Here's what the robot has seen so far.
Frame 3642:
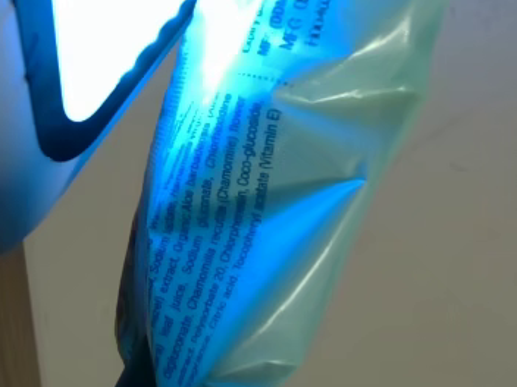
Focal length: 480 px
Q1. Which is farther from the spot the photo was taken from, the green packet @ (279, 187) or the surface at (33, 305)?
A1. The surface at (33, 305)

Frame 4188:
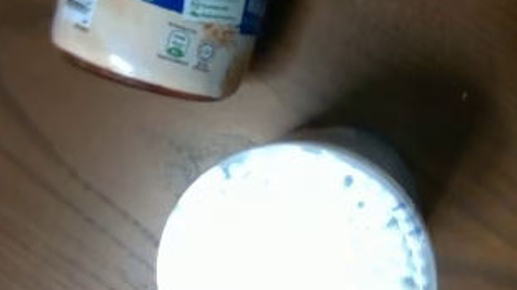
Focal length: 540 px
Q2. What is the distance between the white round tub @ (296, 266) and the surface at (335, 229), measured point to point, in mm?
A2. 14 mm

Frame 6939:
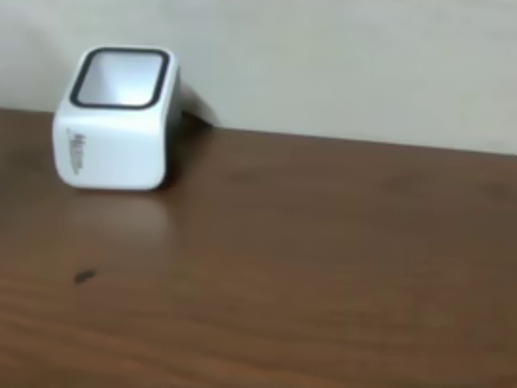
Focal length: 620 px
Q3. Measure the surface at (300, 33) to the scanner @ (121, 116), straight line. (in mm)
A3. 191 mm

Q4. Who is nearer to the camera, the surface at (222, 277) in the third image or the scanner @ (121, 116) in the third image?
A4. The surface at (222, 277) in the third image

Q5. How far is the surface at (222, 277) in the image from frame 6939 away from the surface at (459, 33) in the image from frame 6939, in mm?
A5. 320 mm

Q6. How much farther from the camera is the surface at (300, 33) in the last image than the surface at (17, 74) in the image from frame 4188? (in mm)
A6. 325 mm

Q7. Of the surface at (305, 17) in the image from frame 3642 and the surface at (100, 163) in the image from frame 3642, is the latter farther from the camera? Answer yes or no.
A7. Yes

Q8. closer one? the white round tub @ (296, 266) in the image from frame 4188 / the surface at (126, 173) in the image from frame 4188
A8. The white round tub @ (296, 266) in the image from frame 4188

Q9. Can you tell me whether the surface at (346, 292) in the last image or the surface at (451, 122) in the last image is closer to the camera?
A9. The surface at (346, 292) in the last image

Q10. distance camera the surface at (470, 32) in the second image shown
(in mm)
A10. 205 mm

